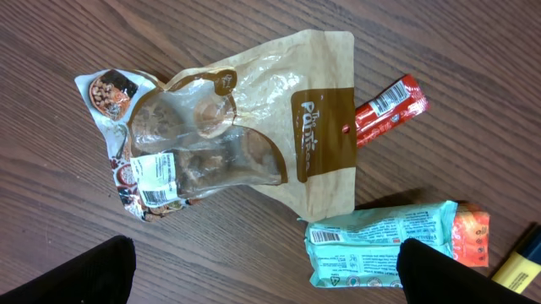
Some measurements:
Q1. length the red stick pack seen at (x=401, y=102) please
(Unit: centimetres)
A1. 6.2 centimeters

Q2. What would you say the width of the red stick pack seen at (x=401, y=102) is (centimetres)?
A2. 3.0 centimeters

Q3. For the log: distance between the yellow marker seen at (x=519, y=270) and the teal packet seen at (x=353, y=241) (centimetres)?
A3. 17.1 centimeters

